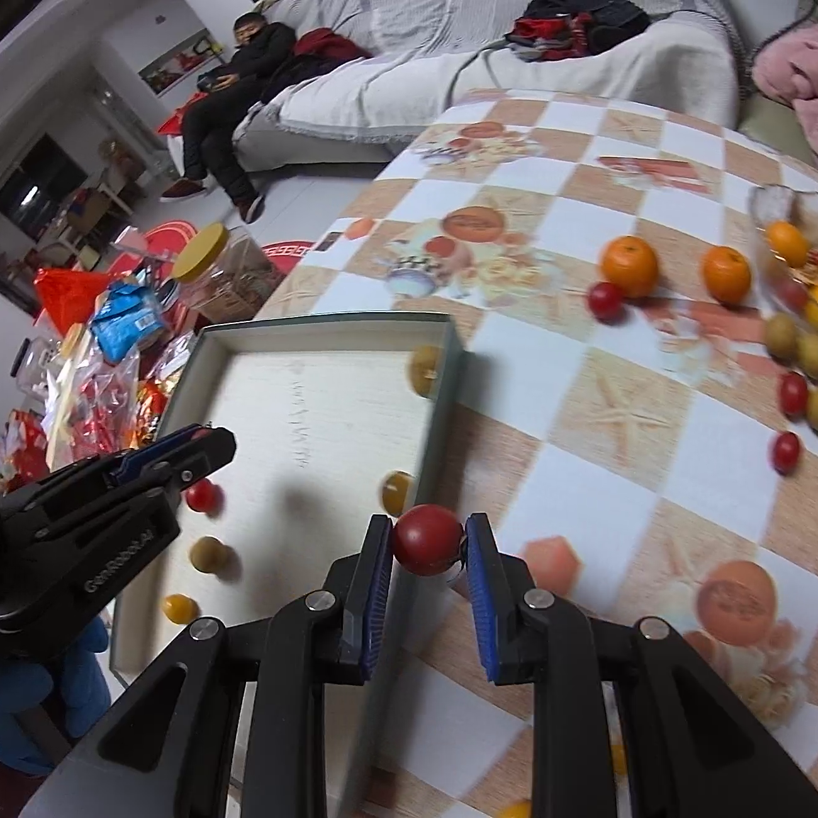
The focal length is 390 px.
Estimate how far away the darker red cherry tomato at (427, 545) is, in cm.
11.9
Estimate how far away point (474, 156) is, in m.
0.30
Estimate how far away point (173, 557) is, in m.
0.23
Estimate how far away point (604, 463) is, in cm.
17.6
